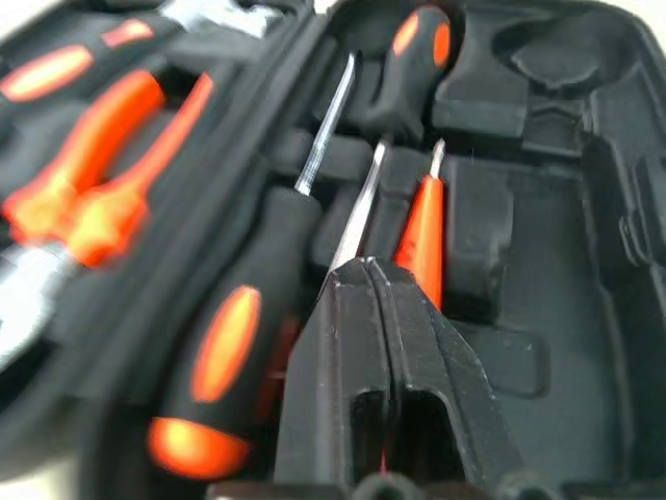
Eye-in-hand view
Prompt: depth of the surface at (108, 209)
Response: 128 mm

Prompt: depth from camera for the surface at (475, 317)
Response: 121 mm

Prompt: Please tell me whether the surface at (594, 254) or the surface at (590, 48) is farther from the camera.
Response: the surface at (590, 48)

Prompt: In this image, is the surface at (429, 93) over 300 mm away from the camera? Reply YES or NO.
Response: NO

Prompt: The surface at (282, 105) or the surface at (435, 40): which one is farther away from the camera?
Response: the surface at (435, 40)

